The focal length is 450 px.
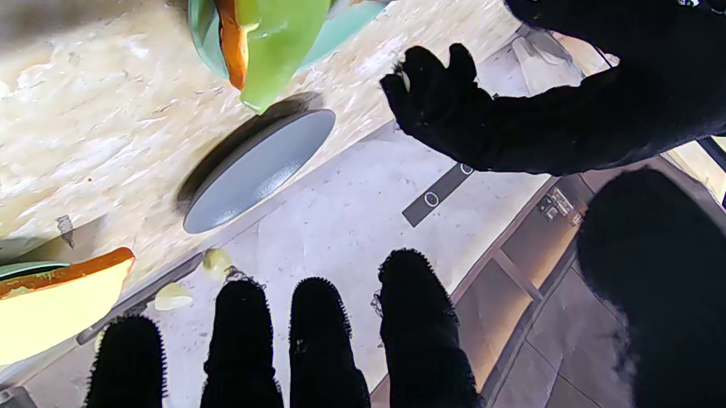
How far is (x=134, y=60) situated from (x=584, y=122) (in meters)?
0.20

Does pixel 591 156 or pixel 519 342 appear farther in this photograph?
pixel 519 342

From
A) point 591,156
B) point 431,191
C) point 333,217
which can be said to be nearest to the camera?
point 591,156

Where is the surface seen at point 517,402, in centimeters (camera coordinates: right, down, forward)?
(24.7, 31.9, 70.7)

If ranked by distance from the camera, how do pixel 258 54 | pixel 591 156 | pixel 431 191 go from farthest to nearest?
pixel 431 191 → pixel 591 156 → pixel 258 54

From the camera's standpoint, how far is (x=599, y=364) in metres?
0.82

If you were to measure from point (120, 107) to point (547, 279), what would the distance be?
2.676 ft

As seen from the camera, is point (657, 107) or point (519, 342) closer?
point (657, 107)

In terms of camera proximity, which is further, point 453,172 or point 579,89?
point 453,172

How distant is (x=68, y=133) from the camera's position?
0.22 meters

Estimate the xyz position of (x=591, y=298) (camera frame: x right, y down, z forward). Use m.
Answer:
(0.455, 0.190, 0.890)

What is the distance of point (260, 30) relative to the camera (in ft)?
0.56

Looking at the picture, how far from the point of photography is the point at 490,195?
2.979 ft

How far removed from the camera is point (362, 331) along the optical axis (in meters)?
0.69

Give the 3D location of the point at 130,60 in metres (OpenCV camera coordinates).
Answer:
(-0.104, -0.065, 0.208)

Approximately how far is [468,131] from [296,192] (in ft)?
1.84

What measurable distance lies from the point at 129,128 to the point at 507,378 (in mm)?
677

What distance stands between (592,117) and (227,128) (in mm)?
251

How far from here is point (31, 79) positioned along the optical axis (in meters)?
0.18

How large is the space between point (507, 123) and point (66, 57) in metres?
0.18

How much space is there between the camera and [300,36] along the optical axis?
179 mm

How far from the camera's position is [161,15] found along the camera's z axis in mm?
198

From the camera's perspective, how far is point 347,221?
0.77 metres
